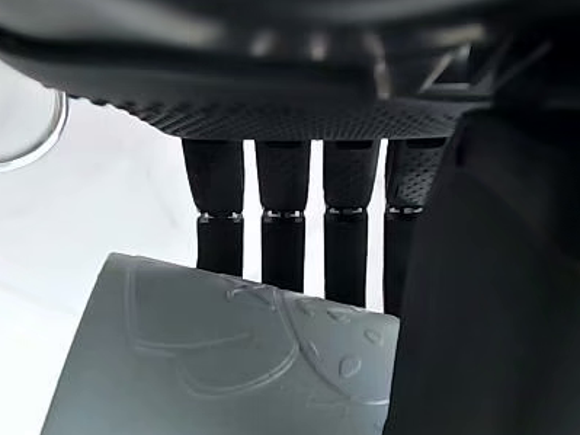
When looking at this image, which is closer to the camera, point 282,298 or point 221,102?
point 221,102

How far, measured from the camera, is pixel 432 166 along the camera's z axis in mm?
106

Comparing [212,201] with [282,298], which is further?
[212,201]

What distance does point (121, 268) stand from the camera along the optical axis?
0.093 metres

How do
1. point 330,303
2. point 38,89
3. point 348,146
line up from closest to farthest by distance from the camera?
1. point 330,303
2. point 348,146
3. point 38,89

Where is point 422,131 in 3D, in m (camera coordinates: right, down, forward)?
(0.022, -0.014, 0.071)

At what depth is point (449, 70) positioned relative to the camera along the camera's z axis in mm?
51

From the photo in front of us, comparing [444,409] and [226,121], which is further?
[226,121]

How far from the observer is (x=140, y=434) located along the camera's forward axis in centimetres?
6.9

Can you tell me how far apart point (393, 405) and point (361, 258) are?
0.272ft

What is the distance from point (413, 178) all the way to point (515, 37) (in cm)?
6.5

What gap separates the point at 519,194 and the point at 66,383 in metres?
0.077

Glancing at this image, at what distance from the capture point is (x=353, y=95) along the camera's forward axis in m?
0.058

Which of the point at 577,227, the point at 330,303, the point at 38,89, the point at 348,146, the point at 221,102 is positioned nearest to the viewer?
the point at 577,227

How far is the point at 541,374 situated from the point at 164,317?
0.066 meters

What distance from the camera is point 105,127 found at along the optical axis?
79.4 centimetres

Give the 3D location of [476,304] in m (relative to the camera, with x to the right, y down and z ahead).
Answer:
(0.020, 0.009, 0.045)

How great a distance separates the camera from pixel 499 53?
49 millimetres

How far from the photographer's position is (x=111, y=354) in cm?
7.8

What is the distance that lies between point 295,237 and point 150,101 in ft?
0.276

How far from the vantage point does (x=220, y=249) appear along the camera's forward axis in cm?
14.0

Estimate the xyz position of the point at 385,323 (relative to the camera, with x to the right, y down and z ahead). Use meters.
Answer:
(0.019, 0.021, 0.085)
